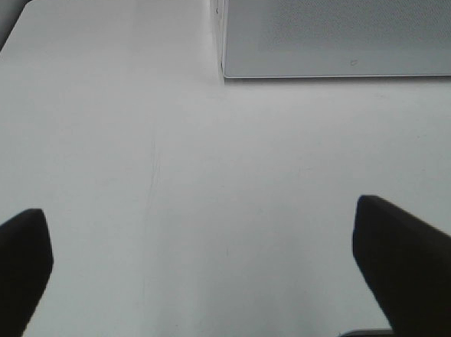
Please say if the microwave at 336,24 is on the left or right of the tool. right
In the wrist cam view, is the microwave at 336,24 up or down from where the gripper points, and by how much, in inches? up 1.4 in
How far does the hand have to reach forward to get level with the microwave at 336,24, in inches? ~15.6 in
